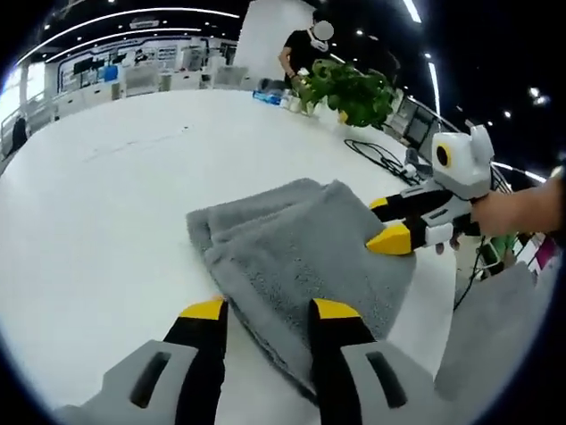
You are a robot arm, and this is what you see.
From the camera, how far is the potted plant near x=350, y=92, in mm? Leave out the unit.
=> 509
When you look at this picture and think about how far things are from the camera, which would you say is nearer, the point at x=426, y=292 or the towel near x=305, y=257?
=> towel near x=305, y=257
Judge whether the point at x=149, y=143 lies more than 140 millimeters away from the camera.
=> yes
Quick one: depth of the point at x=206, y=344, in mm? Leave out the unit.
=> 61
